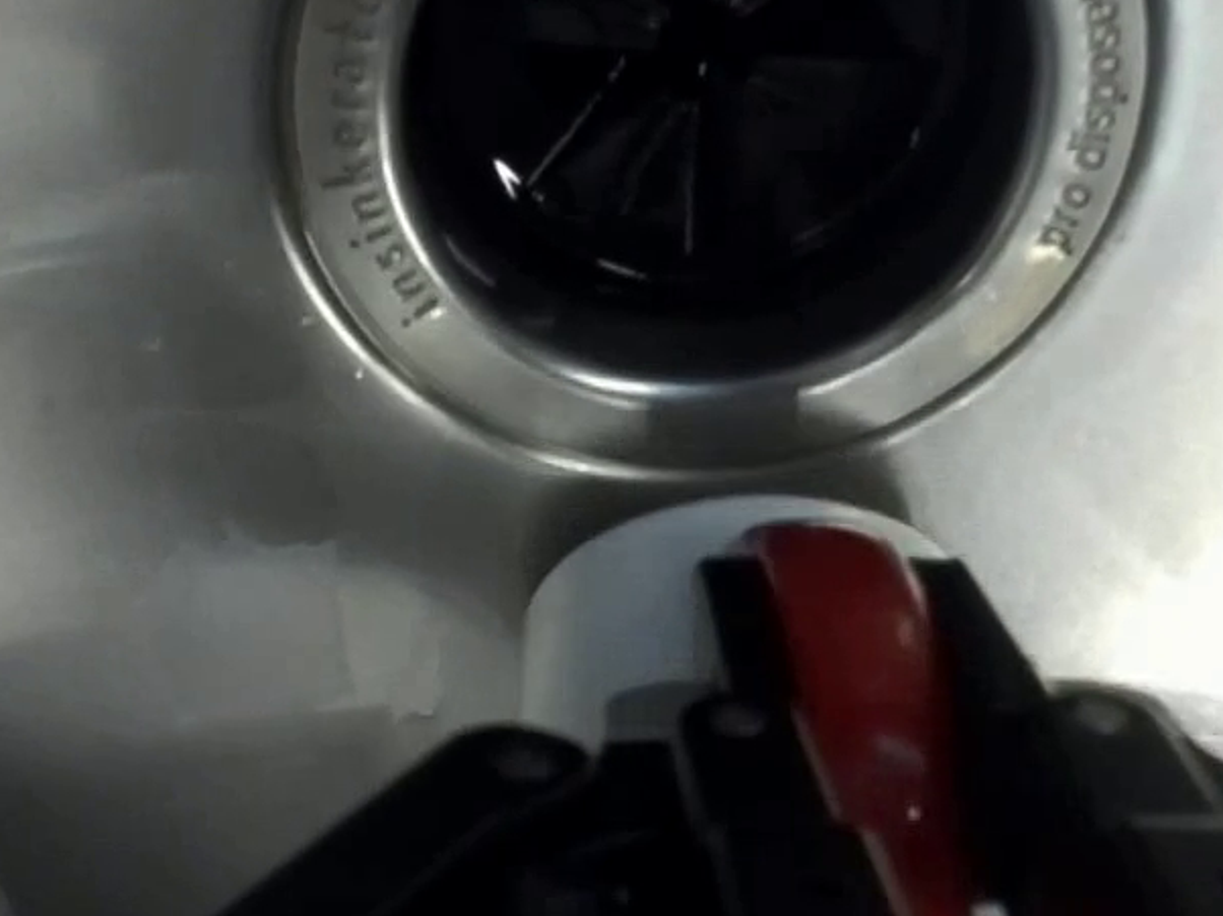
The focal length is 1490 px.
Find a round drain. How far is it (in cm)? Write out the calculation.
Position in the image: (720, 45)
Opposite edges: (283, 98), (1144, 98)
Size in pixels = 1144 - 283 = 861 px
Actual size ~ 11.3 cm
Distance = focal length * actual size / size in pixels = 1490 * 11.3 / 861 = 19.6 cm
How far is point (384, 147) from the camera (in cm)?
20.2
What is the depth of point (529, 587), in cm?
25.3
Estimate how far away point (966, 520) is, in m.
0.245
